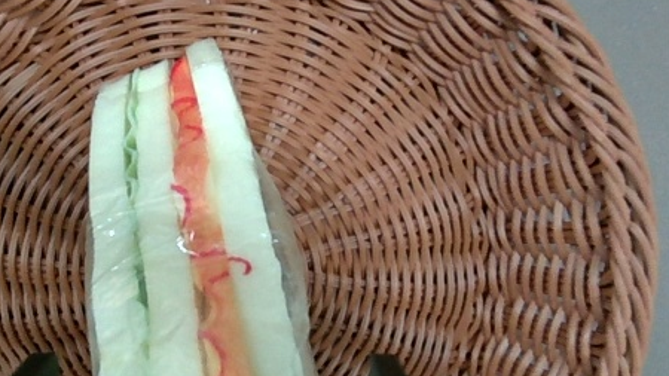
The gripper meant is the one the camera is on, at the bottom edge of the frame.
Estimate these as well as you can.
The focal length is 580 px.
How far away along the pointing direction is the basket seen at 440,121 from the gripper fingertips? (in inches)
2.7 in.
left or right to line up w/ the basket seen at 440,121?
Right.
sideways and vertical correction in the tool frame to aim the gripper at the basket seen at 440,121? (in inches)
3.2 in right, 2.6 in up.
